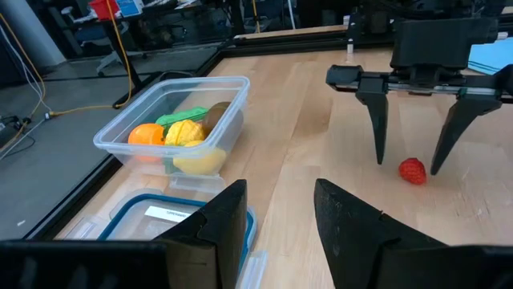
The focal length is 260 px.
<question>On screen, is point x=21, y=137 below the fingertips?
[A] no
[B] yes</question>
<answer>A</answer>
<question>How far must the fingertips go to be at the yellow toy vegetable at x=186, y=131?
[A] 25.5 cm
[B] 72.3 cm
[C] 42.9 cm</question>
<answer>A</answer>
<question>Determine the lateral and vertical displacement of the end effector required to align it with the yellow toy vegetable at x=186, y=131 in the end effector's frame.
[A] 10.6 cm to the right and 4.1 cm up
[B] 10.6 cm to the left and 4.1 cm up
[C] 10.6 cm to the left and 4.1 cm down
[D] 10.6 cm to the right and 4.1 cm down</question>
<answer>C</answer>
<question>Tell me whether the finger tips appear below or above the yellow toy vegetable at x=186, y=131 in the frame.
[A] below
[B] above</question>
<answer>A</answer>
